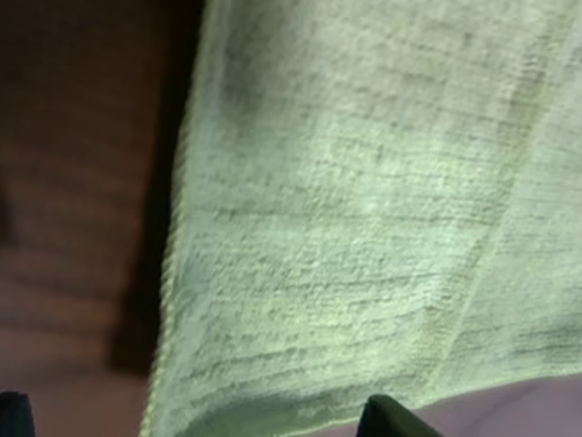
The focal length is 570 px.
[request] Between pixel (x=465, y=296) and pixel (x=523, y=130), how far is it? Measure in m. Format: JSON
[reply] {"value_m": 0.066}
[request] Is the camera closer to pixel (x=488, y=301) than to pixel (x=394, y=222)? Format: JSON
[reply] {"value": false}
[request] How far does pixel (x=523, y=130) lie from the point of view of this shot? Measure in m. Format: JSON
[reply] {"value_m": 0.223}
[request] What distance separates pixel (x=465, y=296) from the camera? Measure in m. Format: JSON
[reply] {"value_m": 0.236}
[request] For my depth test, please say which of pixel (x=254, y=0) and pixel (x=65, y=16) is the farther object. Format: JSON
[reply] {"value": "pixel (x=254, y=0)"}
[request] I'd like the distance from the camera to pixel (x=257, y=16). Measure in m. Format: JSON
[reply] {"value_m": 0.135}
